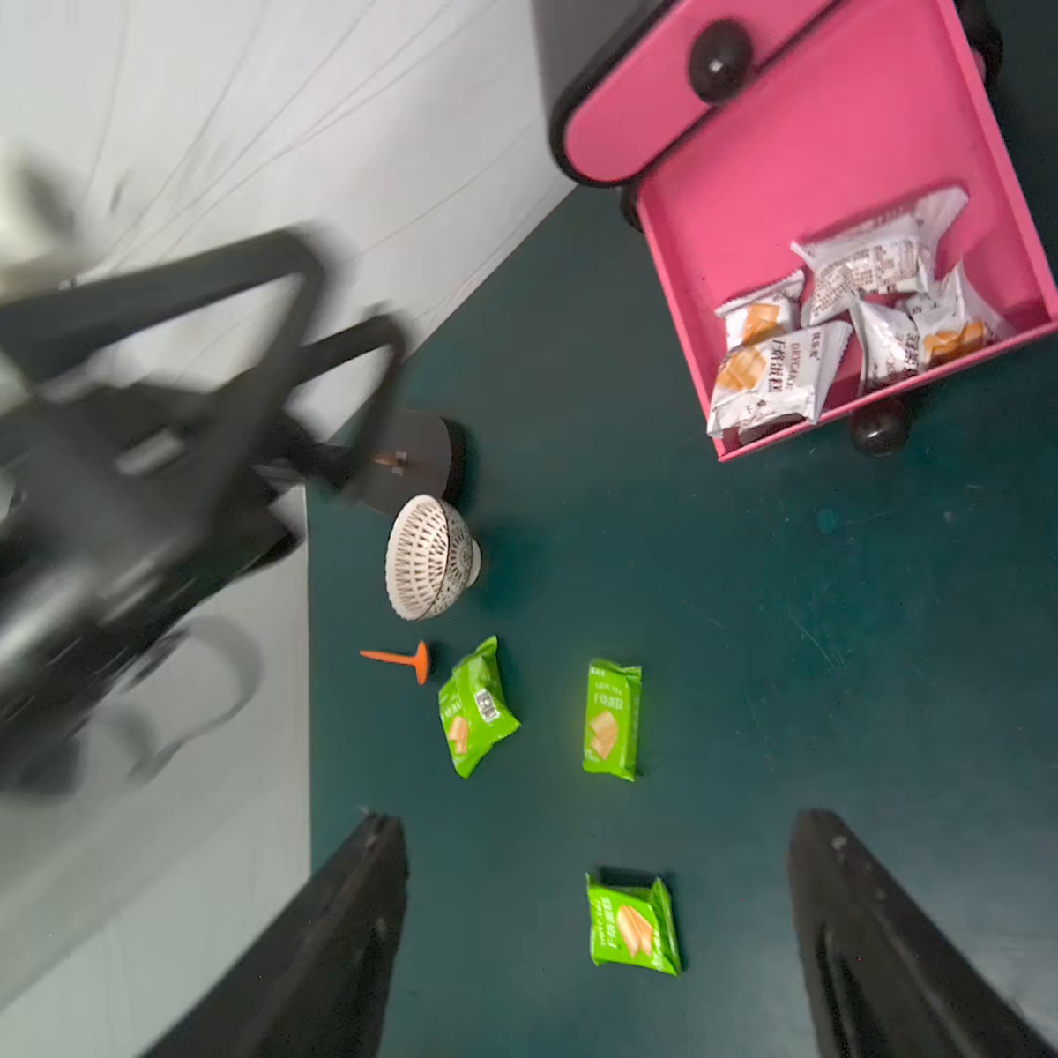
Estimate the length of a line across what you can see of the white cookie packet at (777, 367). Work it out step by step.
Real size ≈ 4.0 cm
Edges: (773, 338), (785, 416)
Size in the image = sqrt((785 - 773)^2 + (416 - 338)^2) = 79 px
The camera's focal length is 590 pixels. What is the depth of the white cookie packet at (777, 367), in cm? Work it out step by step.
Distance = focal length * real size / size in the image = 590 * 4.0 / 79 = 29.9 cm
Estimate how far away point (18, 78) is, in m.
0.446
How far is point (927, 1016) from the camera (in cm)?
6.2
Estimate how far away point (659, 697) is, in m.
0.419
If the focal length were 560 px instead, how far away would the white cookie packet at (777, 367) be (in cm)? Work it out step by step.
Distance = focal length * real size / size in the image = 560 * 4.0 / 79 = 28.4 cm
